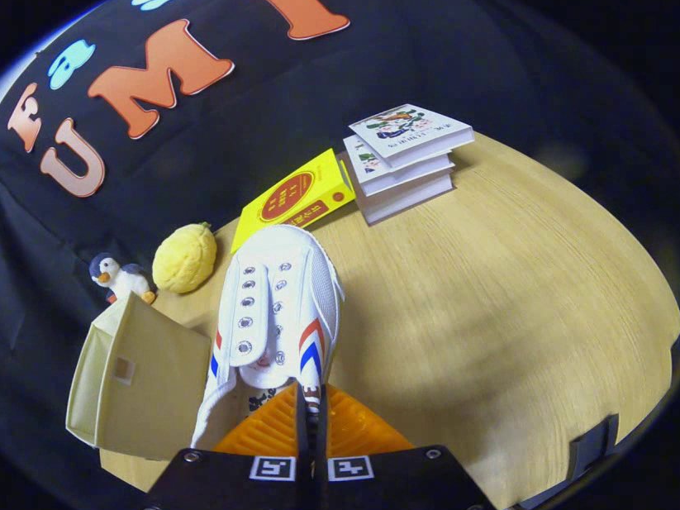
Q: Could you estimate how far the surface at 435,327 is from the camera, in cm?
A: 26.0 centimetres
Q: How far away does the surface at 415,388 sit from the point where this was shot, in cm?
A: 22.2 centimetres
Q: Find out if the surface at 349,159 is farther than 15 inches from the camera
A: yes
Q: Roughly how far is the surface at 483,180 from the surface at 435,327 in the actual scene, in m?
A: 0.285 metres
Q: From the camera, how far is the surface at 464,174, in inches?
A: 16.1 inches
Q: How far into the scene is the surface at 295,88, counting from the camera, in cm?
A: 52.8 centimetres
